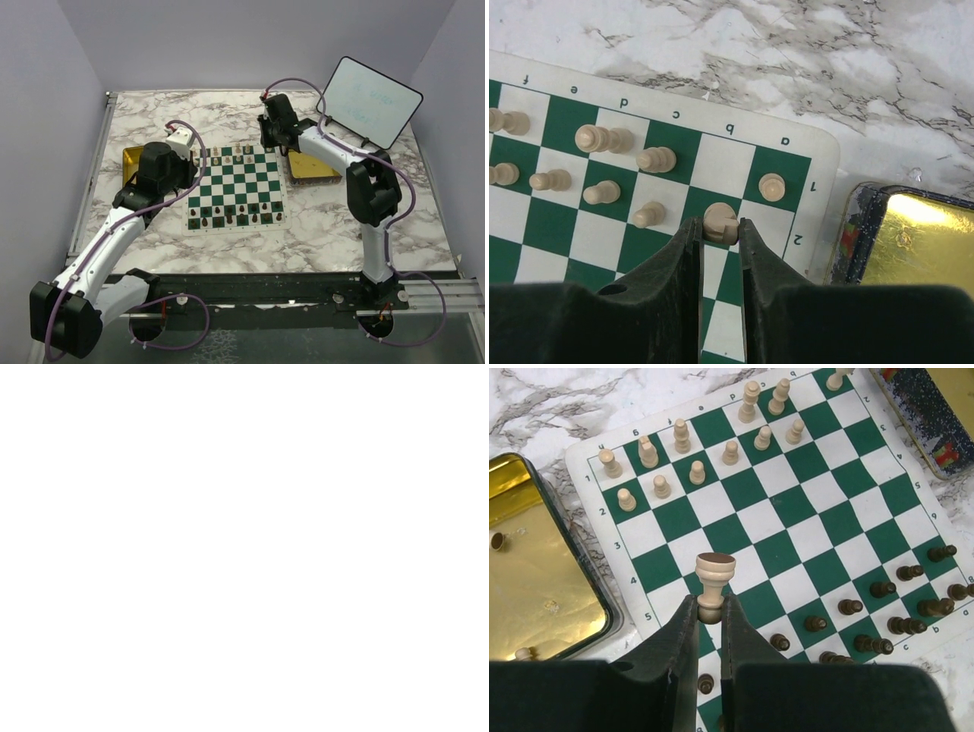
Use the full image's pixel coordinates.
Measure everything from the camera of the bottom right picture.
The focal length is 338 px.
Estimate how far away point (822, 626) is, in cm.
29.7
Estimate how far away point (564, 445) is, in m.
0.336
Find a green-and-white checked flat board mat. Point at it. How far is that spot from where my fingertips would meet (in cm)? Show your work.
Where the fingertips would meet: at (712, 601), depth ≈ 14.9 cm
Green-and-white checked flat board mat: at (788, 516), depth ≈ 33.8 cm
Forward = object depth - fingertip depth = 33.8 - 14.9 = 18.9 cm
Right of the fingertips ≈ 6.8 cm
Down from the fingertips ≈ -6.1 cm
Total distance = √(forward² + right² + down²) = √(18.9² + 6.8² + (-6.1)²) = 21.0 cm
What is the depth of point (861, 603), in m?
0.302
